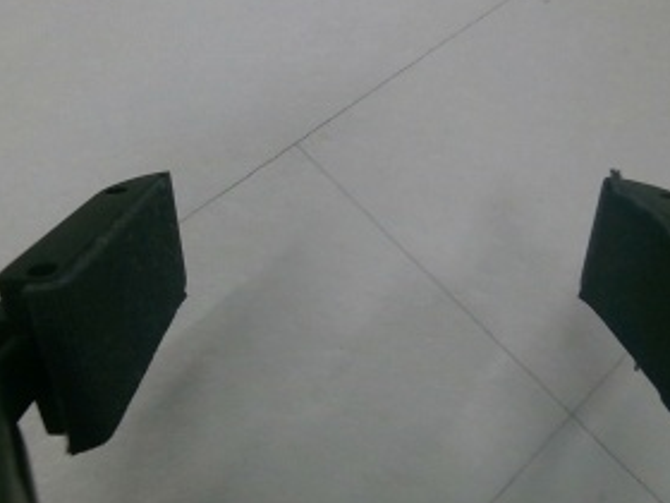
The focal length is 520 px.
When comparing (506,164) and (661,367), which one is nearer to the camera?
(661,367)

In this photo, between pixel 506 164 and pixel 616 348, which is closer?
pixel 616 348

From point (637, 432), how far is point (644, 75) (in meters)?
0.10

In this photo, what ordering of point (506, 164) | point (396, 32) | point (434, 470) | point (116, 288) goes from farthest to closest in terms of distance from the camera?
point (396, 32) > point (506, 164) > point (434, 470) > point (116, 288)

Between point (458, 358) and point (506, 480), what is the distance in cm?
2.6

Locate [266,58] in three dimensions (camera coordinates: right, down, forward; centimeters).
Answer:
(-2.0, -5.6, 15.3)

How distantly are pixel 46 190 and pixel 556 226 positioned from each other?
5.09 inches

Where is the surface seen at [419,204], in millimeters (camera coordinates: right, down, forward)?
(22, -12, 131)

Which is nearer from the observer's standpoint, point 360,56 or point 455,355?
point 455,355

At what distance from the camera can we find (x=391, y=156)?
0.14 metres

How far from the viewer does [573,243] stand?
125 mm

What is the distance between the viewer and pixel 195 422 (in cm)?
10.9

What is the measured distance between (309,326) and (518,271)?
5.1cm

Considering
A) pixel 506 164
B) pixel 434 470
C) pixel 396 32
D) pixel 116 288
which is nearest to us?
pixel 116 288

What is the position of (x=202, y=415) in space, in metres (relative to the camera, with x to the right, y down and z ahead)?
(-0.028, 0.034, 0.109)

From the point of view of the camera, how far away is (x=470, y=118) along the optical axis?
142mm

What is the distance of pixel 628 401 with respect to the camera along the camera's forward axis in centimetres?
10.9

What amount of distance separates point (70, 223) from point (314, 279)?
0.187ft

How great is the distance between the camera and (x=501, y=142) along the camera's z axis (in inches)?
5.45

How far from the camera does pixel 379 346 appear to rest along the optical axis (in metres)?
0.12

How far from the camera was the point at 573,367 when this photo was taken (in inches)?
4.42

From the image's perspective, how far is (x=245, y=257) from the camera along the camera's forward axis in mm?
125
